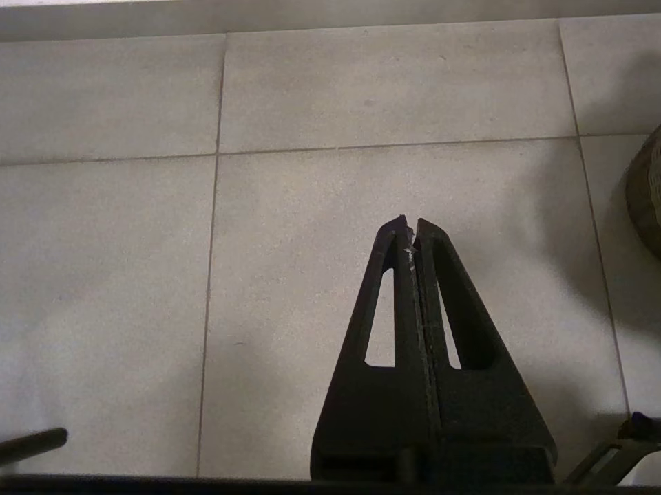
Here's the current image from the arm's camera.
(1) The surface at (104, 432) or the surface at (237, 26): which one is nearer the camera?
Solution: surface at (104, 432)
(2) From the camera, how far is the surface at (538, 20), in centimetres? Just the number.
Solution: 74.4
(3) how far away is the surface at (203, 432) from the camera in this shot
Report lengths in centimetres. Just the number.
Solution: 64.3
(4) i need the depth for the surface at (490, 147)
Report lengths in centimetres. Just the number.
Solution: 70.0
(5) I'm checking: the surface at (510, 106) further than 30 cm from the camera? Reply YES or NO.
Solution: YES
